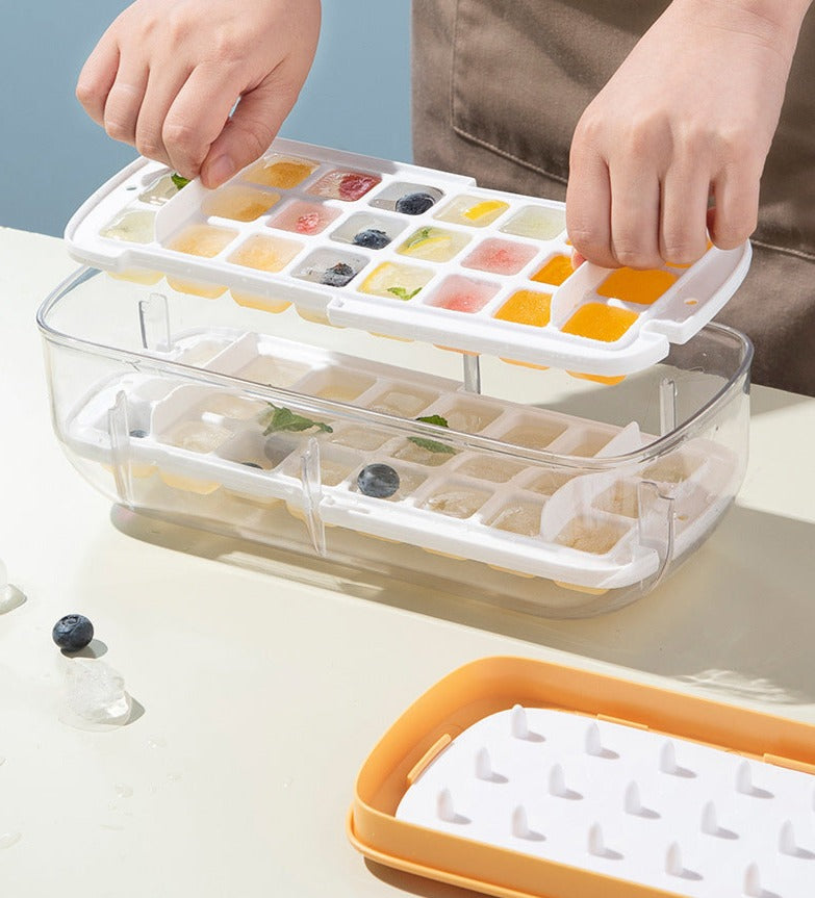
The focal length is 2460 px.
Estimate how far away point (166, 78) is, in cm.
110.4
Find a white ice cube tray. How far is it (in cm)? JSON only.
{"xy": [414, 316], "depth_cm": 98.0}
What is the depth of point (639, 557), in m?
1.002
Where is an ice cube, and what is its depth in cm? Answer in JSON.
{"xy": [96, 692], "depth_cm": 97.8}
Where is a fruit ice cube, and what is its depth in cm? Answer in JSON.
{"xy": [636, 285], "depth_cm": 100.9}
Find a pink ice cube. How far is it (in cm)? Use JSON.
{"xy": [500, 257], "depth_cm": 102.9}
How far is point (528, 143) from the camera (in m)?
1.368
